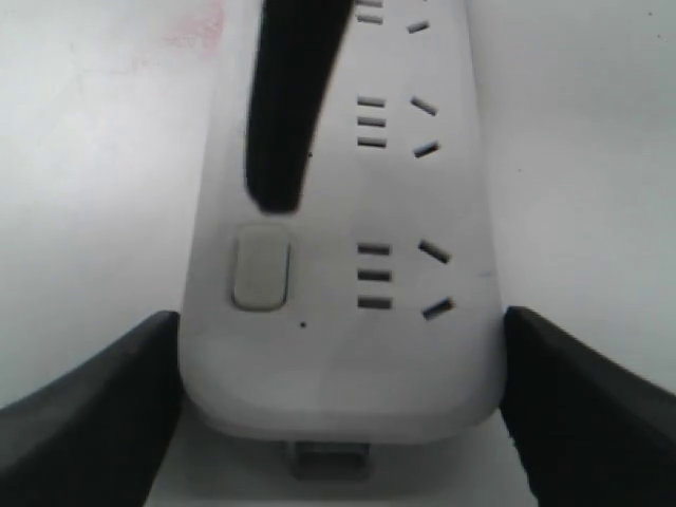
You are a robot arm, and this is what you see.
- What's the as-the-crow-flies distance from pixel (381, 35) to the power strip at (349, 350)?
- 8.4 cm
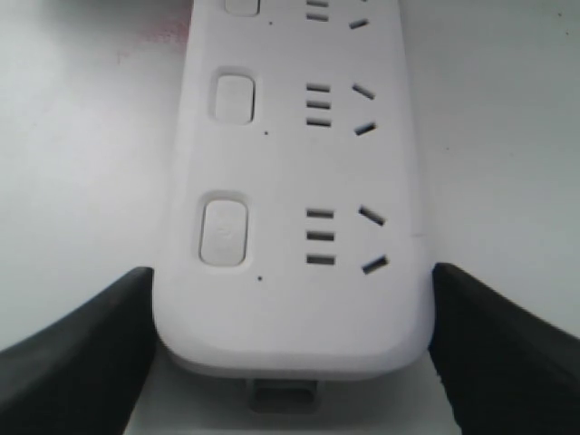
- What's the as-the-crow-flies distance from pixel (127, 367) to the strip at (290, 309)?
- 3.9 cm
